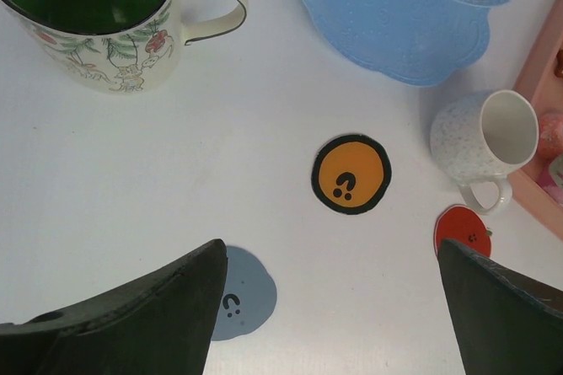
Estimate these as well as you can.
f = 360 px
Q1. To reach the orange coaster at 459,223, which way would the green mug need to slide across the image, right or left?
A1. right

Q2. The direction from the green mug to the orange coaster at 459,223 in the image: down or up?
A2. down

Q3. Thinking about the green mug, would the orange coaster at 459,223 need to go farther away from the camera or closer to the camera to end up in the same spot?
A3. closer

